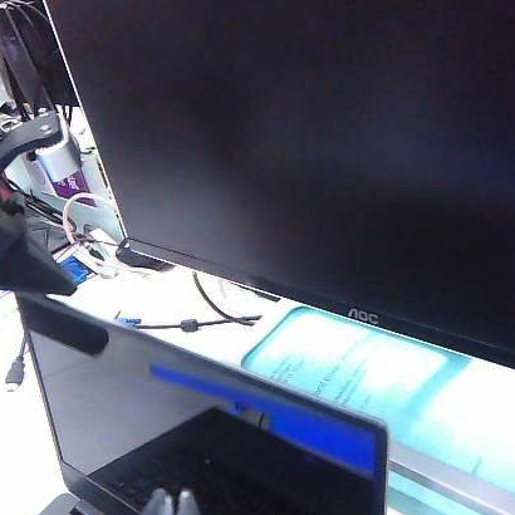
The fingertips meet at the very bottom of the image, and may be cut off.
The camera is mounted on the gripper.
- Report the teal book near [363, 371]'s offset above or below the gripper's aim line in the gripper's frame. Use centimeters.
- 23.7 cm down
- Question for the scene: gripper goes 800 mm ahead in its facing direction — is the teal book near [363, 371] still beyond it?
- Nope
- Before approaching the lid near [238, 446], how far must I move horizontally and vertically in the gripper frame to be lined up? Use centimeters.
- 0.9 cm right, then 19.0 cm down
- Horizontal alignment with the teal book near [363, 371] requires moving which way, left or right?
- Right
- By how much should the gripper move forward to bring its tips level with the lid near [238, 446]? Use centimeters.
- About 18.5 cm
